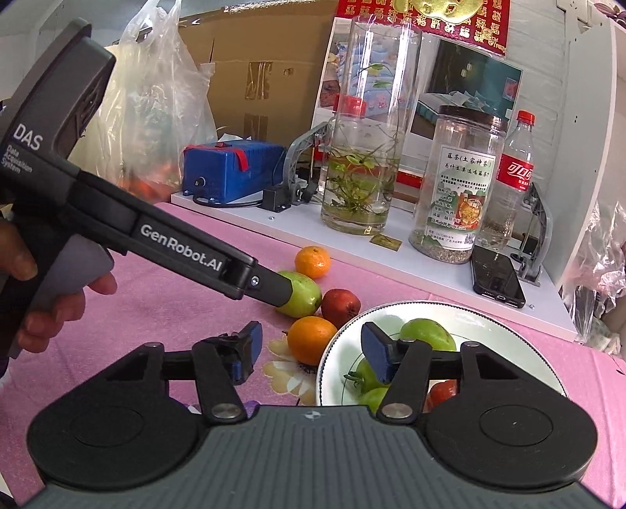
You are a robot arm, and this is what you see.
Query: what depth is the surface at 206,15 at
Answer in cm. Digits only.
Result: 56.7
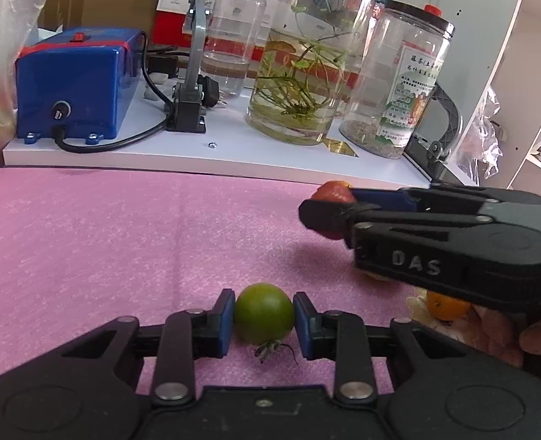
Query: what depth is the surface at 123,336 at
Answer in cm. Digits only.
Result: 8.1
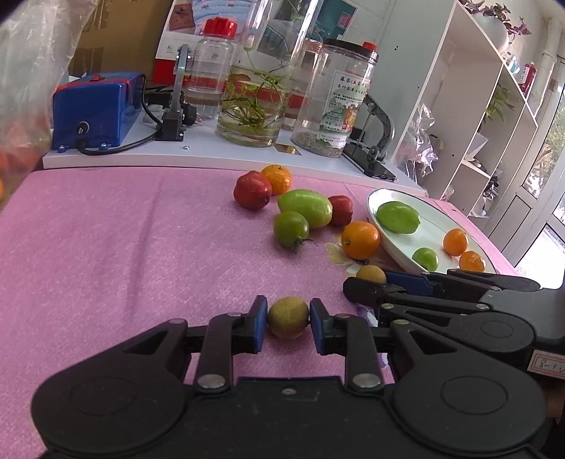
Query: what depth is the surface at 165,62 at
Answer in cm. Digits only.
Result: 39.4
